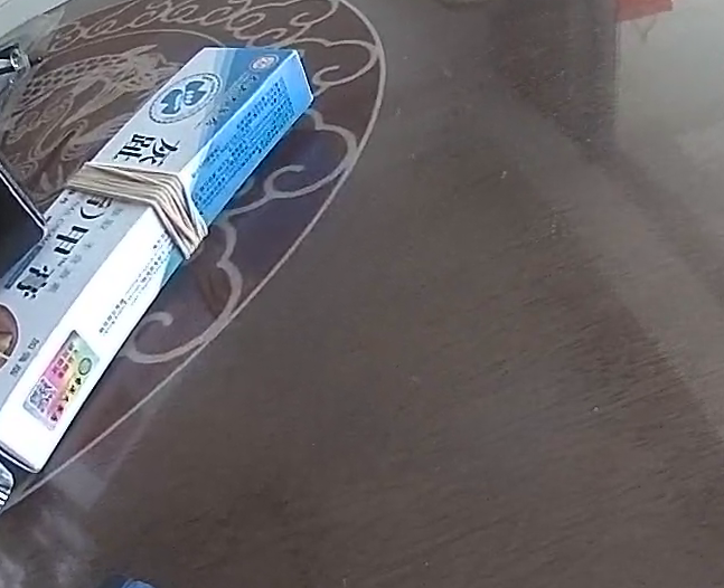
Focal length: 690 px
The blue carton at (147, 233) appears at a camera distance of 177 mm.
The surface at (66, 415) sits 163 mm from the camera.
In camera coordinates, the surface at (666, 421) has a depth of 132 mm.
In this image, the depth of the surface at (210, 19) is roughly 319 mm.
Relative to the surface at (614, 455), the surface at (207, 273) is further back by 62 mm.
Looking through the camera, the surface at (55, 255) is about 175 mm away.
In this image, the depth of the surface at (217, 291) is roughly 187 mm.
